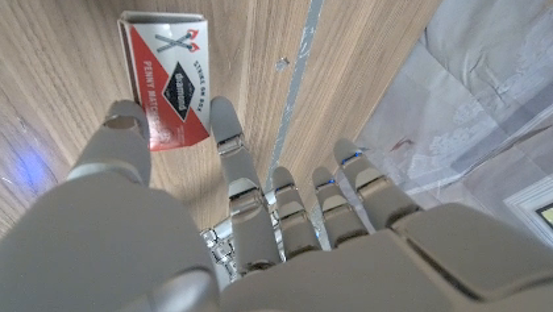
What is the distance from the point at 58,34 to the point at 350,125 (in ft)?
1.660

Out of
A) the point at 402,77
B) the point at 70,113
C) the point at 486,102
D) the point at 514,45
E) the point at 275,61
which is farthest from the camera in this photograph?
the point at 402,77

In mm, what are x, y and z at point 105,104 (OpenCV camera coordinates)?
(-137, -37, 231)

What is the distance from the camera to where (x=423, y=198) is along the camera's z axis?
58.5 cm

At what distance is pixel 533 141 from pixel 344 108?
258 millimetres

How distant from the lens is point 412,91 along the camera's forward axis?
538 millimetres

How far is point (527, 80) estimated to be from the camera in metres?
0.398

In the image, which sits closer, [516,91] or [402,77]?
[516,91]

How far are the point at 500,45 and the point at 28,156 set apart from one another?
21.24 inches

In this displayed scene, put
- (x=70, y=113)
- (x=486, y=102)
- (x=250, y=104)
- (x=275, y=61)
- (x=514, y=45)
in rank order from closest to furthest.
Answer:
(x=70, y=113) → (x=275, y=61) → (x=250, y=104) → (x=514, y=45) → (x=486, y=102)

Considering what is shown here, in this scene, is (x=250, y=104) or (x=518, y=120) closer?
(x=250, y=104)

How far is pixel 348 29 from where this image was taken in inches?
14.32

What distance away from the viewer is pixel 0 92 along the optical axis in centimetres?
17.9

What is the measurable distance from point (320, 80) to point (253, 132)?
11.1cm

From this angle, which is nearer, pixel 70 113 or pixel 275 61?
pixel 70 113

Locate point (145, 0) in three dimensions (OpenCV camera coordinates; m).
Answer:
(-0.087, -0.094, 0.198)

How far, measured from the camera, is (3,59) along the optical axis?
0.170 m

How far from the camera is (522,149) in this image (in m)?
0.425

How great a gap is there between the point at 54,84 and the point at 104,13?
5.8 centimetres

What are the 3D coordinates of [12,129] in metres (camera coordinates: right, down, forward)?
(-0.185, -0.017, 0.198)

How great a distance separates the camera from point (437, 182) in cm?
54.8

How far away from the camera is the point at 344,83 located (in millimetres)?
454

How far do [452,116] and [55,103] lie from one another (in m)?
0.526
